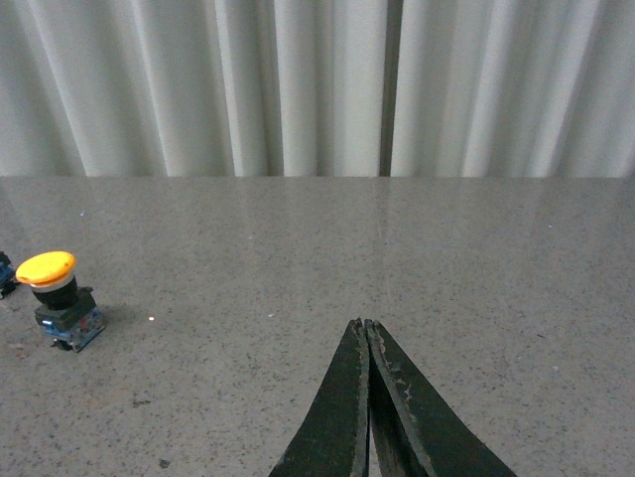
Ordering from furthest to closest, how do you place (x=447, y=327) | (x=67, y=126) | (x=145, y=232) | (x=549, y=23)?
(x=67, y=126), (x=549, y=23), (x=145, y=232), (x=447, y=327)

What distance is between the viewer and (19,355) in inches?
12.68

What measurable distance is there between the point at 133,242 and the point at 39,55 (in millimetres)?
392

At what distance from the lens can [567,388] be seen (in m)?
0.289

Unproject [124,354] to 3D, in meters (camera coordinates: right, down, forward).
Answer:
(-0.159, 0.091, 0.322)

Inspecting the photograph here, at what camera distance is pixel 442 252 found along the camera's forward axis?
1.474ft

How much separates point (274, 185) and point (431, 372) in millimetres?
399

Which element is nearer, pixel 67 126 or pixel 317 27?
pixel 317 27

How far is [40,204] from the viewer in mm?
571

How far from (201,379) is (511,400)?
0.228 m

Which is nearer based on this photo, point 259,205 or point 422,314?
point 422,314

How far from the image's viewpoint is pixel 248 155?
662 millimetres

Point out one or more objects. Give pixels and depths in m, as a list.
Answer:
- yellow button (56, 298): 0.301 m

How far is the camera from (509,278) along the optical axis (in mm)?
406

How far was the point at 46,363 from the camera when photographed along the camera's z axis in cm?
31.5

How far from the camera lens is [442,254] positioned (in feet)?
1.461

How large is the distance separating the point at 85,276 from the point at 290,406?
277 millimetres

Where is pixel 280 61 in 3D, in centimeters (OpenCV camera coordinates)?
(-5.5, -26.9, 58.1)
